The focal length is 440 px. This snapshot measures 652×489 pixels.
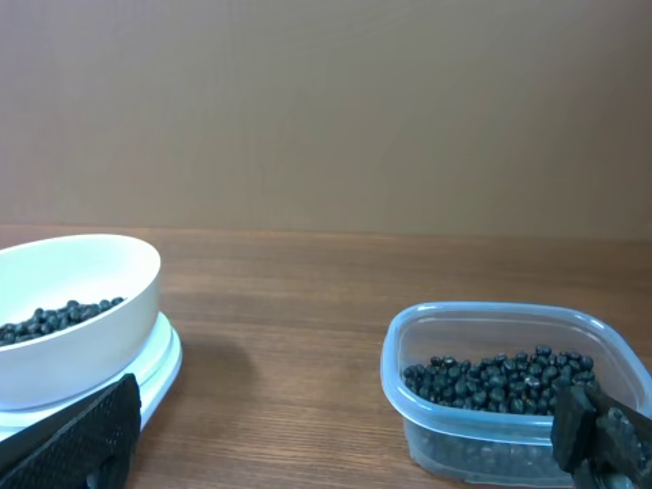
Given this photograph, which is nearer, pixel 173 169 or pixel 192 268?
pixel 192 268

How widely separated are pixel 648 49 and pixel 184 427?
1.997 feet

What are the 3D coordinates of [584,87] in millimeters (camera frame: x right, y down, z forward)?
(309, -187, 502)

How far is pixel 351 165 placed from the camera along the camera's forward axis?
0.59 meters

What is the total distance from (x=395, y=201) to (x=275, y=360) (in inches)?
11.89

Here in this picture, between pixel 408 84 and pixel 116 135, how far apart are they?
1.339ft

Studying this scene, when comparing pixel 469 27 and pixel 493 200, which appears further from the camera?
pixel 493 200

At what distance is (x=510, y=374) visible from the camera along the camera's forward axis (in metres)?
0.31

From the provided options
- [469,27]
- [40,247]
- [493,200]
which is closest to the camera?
[40,247]

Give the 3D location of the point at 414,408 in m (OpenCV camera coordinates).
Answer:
(0.050, 0.091, 0.242)

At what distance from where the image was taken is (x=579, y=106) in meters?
0.51

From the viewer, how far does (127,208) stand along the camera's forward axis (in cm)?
68.2

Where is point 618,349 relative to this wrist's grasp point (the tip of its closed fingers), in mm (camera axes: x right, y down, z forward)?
(185, 34, 179)

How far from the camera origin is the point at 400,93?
1.781ft

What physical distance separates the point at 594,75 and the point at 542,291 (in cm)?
26.4

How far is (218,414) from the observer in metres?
0.34

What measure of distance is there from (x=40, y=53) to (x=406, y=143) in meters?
0.50

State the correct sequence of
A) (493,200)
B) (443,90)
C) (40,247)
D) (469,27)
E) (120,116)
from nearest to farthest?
1. (40,247)
2. (469,27)
3. (443,90)
4. (493,200)
5. (120,116)

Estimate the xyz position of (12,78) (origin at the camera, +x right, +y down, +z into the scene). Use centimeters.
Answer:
(-42.4, -22.7, 62.2)

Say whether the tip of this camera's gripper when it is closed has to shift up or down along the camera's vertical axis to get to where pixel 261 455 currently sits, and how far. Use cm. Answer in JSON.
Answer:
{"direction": "down", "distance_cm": 11.0}

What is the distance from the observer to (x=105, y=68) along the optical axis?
59.4 centimetres

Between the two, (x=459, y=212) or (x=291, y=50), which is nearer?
(x=291, y=50)

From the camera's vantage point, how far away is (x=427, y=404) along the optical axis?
0.24m

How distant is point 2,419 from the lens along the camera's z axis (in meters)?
0.30

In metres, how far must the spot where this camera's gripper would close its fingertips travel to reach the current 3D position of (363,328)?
0.34

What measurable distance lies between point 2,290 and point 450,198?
495 millimetres

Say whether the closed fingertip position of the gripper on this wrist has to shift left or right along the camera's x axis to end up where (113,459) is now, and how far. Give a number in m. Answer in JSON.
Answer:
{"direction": "left", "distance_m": 0.047}
